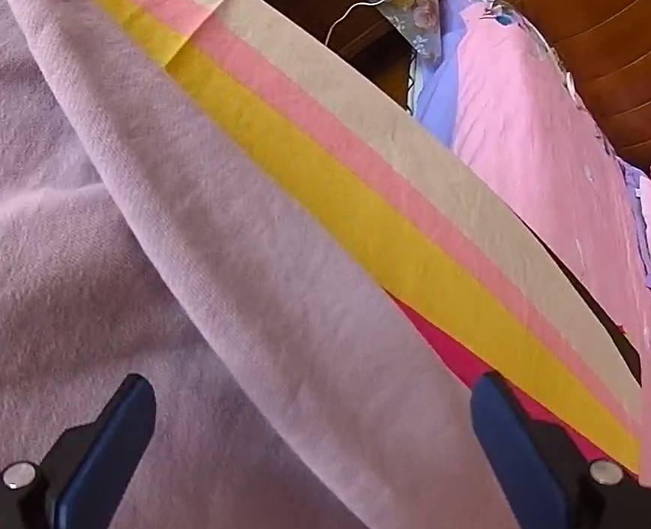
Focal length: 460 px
Prompt: Camera-wise, the striped bedspread at [319, 187] or the spot at pixel [574, 64], which is closer?
Response: the striped bedspread at [319, 187]

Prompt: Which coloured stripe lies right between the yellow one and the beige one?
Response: The pink stripe lies between the yellow and beige ones.

Prompt: i need the depth for the spot at pixel [354, 366]
No need to be exact.
Response: 162 millimeters

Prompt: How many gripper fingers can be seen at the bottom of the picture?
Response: There are two gripper fingers.

Prompt: what depth is the spot at pixel [286, 449] at
No need to be exact.
Response: 156 millimeters

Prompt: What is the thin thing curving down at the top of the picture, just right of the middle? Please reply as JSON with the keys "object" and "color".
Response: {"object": "cord", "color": "white"}

